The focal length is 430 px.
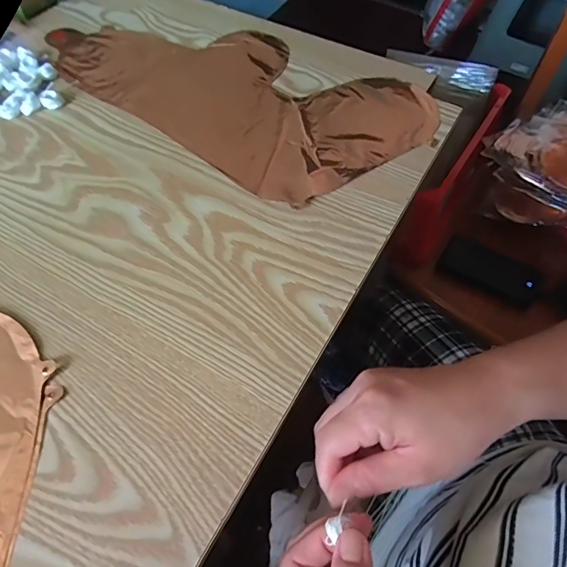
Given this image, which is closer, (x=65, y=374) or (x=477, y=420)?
(x=477, y=420)

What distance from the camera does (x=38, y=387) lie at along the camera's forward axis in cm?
29.6

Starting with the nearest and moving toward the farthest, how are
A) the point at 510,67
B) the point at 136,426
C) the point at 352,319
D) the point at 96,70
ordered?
the point at 136,426, the point at 96,70, the point at 352,319, the point at 510,67

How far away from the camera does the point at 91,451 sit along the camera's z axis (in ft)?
0.906

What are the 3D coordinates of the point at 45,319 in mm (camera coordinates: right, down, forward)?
(-180, 27, 325)

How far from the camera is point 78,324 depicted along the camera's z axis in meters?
0.323

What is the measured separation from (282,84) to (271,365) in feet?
1.071

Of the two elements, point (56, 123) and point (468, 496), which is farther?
point (56, 123)

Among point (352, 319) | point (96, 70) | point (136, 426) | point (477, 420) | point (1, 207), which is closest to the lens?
point (477, 420)

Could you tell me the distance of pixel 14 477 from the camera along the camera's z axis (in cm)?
26.9

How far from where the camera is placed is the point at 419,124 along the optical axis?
432 millimetres

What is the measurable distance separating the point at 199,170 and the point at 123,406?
222 millimetres

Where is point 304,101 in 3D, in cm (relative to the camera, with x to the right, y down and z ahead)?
(2.2, -19.3, 45.7)

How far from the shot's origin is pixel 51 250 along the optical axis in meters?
0.360

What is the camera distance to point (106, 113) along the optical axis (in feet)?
1.474

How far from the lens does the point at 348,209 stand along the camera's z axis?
37.6 cm

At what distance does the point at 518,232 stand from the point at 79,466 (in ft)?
2.388

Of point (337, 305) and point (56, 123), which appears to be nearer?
point (337, 305)

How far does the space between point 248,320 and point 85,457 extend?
0.138 meters

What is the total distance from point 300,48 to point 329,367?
550 millimetres

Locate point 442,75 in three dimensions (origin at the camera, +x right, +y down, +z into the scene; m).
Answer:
(0.308, -0.403, 0.836)

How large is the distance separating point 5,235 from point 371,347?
43.5 cm

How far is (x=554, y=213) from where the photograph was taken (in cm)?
70.2
